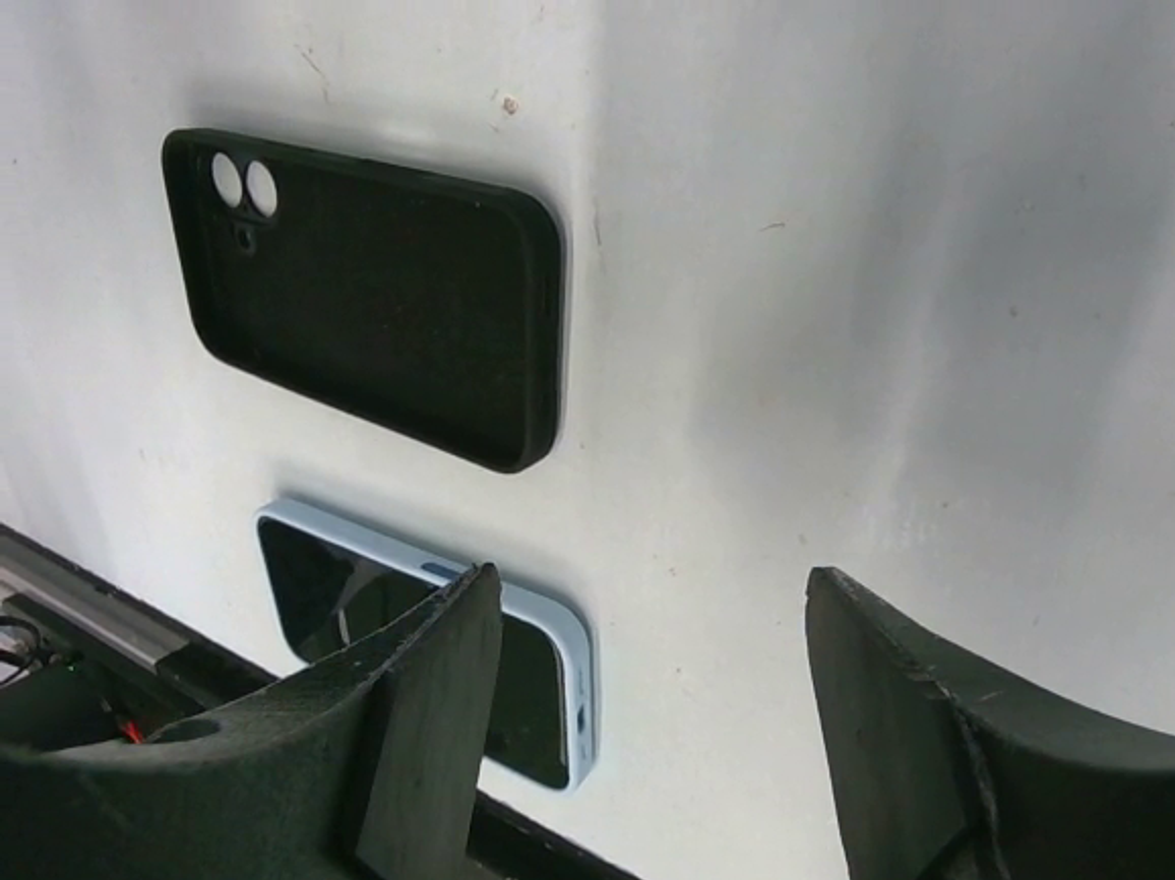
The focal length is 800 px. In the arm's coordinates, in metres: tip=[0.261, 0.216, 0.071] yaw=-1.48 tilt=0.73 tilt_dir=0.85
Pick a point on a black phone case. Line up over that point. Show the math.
Black phone case: at (395, 293)
Where the gripper would land: (777, 487)
Offset right in the picture: about -0.116 m
Offset up in the picture: about 0.041 m
Picture right, in the arm's axes = (cos(yaw), sin(yaw)) = (cos(-1.48), sin(-1.48)) = (0.091, -0.996)
Picture up, in the arm's axes = (-sin(yaw), cos(yaw)) = (0.996, 0.091)
Move = offset right * picture right + offset up * picture up = -0.116 * (0.091, -0.996) + 0.041 * (0.996, 0.091) = (0.030, 0.119) m
Target = tip + move = (0.261, 0.216) + (0.030, 0.119) = (0.291, 0.335) m
Length of the move = sqrt(0.030^2 + 0.119^2) = 0.123 m
Lined up before moving (within 0.02 m)? 0.123 >= 0.02, so no
